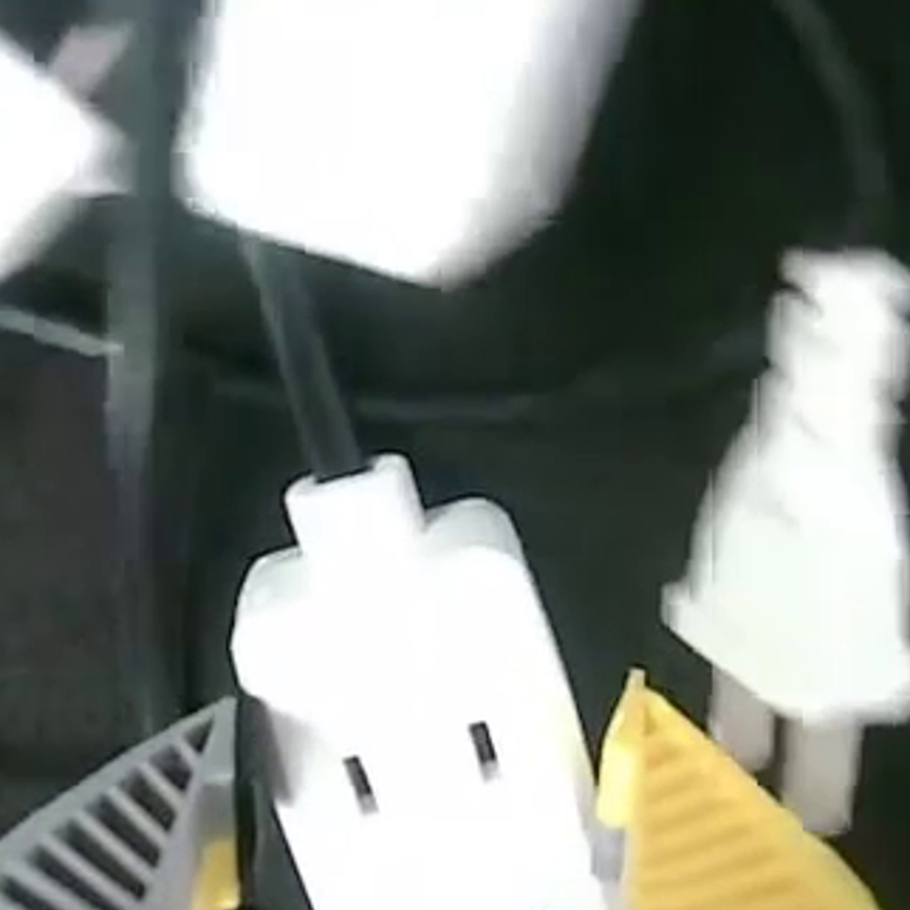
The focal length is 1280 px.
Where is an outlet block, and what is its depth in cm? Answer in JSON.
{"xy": [422, 843], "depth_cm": 12.4}
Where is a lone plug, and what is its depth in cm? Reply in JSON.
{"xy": [818, 560], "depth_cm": 11.2}
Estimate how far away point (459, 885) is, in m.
0.125
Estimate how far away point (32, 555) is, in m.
0.126
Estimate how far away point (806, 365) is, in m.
0.109
